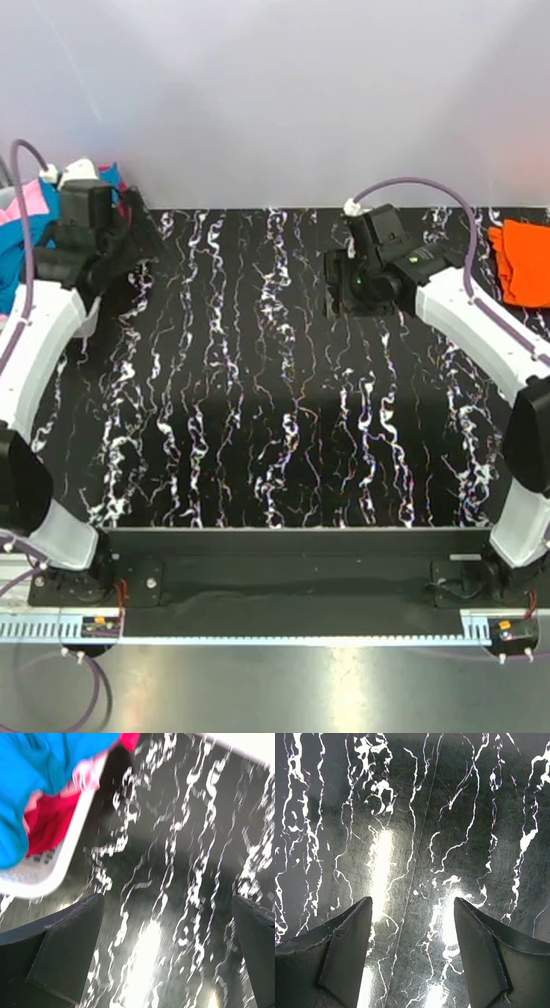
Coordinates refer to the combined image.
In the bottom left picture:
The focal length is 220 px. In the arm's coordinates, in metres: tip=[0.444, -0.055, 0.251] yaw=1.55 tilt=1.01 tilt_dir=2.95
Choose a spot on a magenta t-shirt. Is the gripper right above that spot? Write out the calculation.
Magenta t-shirt: at (50, 819)
Where the gripper would land: (132, 901)
Gap right in the image ≈ -0.122 m
Gap up in the image ≈ 0.110 m
Image right, in the arm's axes = (cos(yaw), sin(yaw)) = (cos(1.55), sin(1.55)) = (0.021, 1.000)
Image up, in the arm's axes = (-sin(yaw), cos(yaw)) = (-1.000, 0.021)
Move = gap right × image right + gap up × image up = -0.122 × (0.021, 1.000) + 0.110 × (-1.000, 0.021) = (-0.113, -0.120) m
New position = tip + move = (0.444, -0.055) + (-0.113, -0.120) = (0.331, -0.175) m
Length of the move = √((-0.113)² + (-0.120)²) = 0.165 m
Lined up (within 0.02 m)? 0.165 ≥ 0.02, so no
